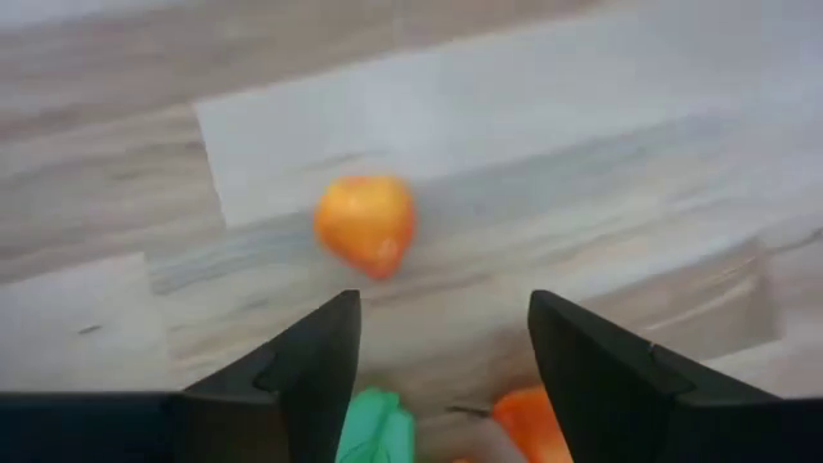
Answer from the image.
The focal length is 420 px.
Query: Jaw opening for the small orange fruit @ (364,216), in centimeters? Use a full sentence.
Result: The real width of the small orange fruit @ (364,216) is roughly 3.0 centimeters.
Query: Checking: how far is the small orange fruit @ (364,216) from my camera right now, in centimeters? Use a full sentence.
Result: The distance from the camera to the small orange fruit @ (364,216) is 12.2 centimeters.
